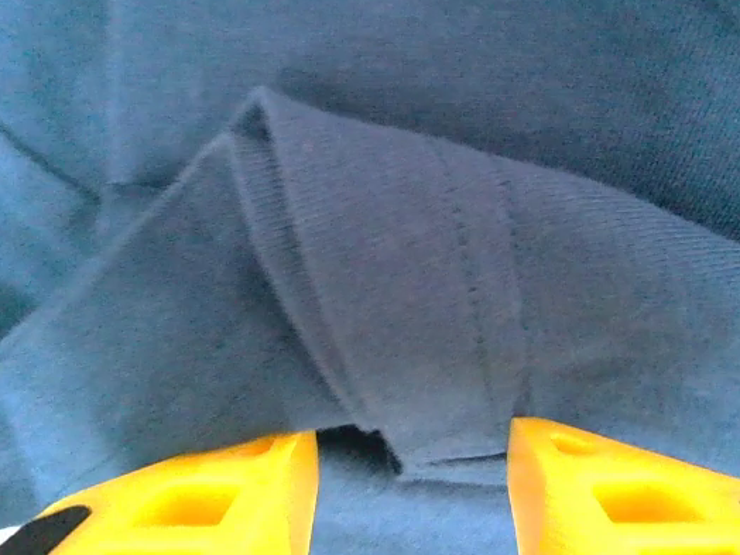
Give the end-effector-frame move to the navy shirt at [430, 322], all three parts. right 0.3 centimetres, up 2.6 centimetres and back 0.1 centimetres
